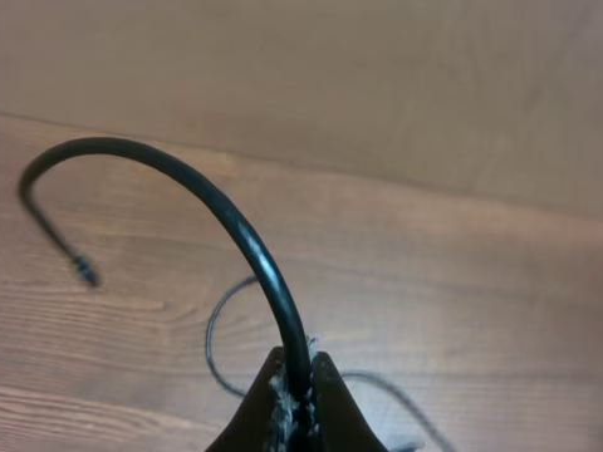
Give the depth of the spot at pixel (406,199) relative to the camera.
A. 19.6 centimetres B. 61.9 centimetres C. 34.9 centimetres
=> B
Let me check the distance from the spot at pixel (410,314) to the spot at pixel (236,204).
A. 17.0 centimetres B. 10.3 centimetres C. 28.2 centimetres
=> C
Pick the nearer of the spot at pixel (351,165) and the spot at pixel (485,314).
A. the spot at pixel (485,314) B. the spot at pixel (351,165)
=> A
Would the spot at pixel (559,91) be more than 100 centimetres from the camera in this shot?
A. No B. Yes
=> A
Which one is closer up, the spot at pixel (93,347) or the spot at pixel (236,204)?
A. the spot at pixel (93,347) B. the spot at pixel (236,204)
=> A
